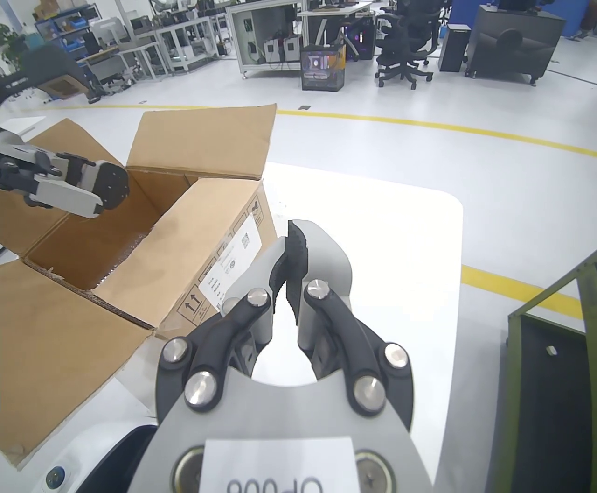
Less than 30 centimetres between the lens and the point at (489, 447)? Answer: no
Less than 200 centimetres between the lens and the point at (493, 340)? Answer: yes
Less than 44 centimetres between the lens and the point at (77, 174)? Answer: yes
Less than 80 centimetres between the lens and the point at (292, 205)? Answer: yes
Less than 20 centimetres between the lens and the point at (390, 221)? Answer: no
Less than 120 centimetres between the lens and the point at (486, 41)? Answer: no
